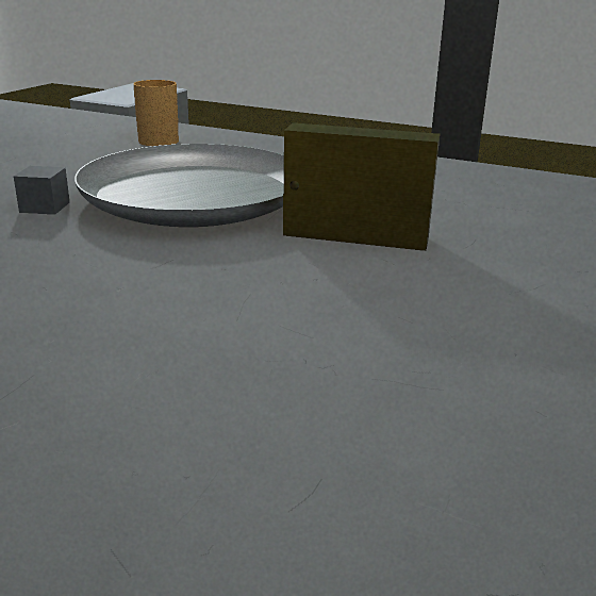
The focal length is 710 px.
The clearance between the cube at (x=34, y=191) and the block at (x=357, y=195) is 0.216 m.
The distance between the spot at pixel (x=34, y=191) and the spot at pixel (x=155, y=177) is 0.137 m.
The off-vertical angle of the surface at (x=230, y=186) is 90°.
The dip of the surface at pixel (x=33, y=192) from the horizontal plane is 90°.
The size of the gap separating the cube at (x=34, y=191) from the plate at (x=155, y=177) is 0.009 m.
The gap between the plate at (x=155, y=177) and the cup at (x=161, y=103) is 0.101 m.
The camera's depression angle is 26°.
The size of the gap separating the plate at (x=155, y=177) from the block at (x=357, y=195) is 0.006 m.
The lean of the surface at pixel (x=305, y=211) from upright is 0°.
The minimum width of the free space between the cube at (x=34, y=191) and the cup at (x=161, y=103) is 0.223 m.
